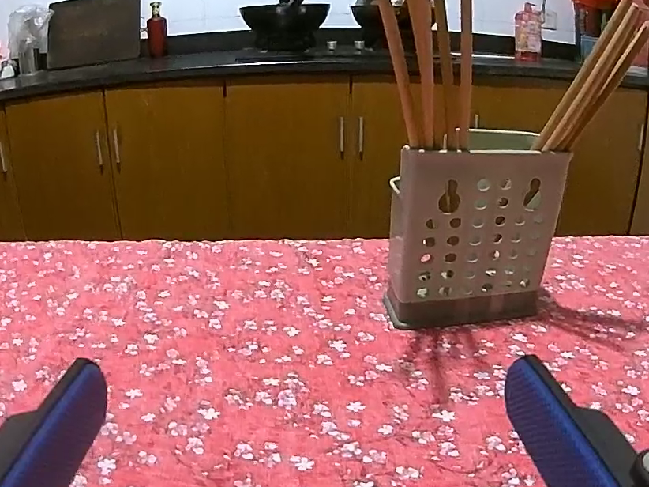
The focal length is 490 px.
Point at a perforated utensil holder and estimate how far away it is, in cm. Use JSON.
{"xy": [474, 217], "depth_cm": 33.8}
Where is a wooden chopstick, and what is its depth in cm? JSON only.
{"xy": [390, 35], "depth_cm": 25.8}
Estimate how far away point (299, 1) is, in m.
1.434
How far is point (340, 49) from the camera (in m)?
1.543
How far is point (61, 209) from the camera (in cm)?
149.9
